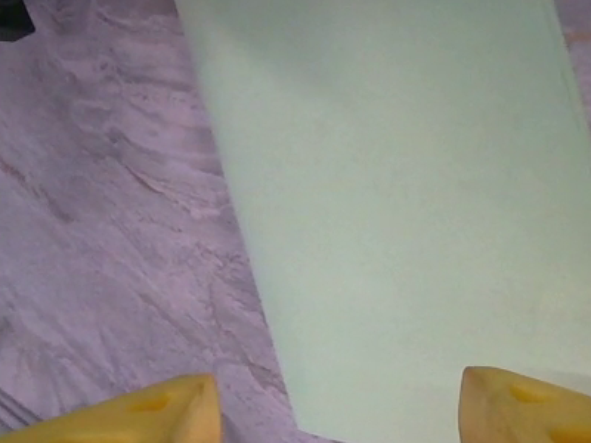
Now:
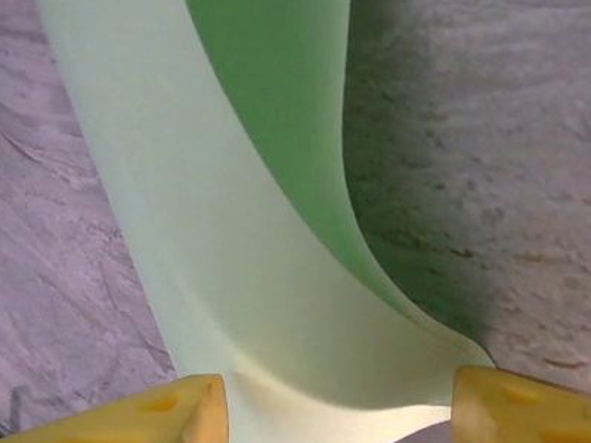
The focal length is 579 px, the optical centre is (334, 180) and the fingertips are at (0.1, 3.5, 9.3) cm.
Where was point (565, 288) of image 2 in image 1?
out of view
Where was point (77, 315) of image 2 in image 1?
[176, 333]
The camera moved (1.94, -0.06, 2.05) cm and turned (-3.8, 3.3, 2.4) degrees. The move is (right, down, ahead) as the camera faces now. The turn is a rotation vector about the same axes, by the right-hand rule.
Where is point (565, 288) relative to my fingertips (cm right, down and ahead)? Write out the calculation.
Same point in image 1: out of view, so can't triangulate
Depth by eye ~ 7.7 cm
Right of the camera = (x - centre x) * depth / focal length = (565 - 334) * 7.7 / 579 = 3.1 cm
Down from the camera = (y - centre y) * depth / focal length = (288 - 180) * 7.7 / 579 = 1.4 cm
From the fingertips = (right, down, depth) - fingertips = (3.1, 1.4, 7.7) - (0.1, 3.5, 9.3) = (3.0, -2.1, -1.6) cm
If I closed now, would that point be between the fingertips? no
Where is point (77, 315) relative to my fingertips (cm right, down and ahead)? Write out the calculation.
Same point in image 1: (176, 333)
Lens distortion: small
Corrected for the turn = (176, 333) rotated by (3.8, -3.3, -2.4) degrees = (148, 302)
Parallax in x = 148 - 77 = 71 px
Pixels from centre = 148 - 334 = -186 px
Depth = (focal length * move right - pixels from centre * move ahead) / parallax = (579 * 1.94 - (-186) * 2.05) / 71 = (1123.26 - (-381.3)) / 71 = 1504.56 / 71 = 21.2 cm
Right of the camera = (x - centre x) * depth / focal length = (77 - 334) * 21.2 / 579 = -9.4 cm
Down from the camera = (y - centre y) * depth / focal length = (315 - 180) * 21.2 / 579 = 4.9 cm
From the fingertips = (right, down, depth) - fingertips = (-9.4, 4.9, 21.2) - (0.1, 3.5, 9.3) = (-9.5, 1.4, 11.9) cm
If I closed now, would that point be between the fingertips? no
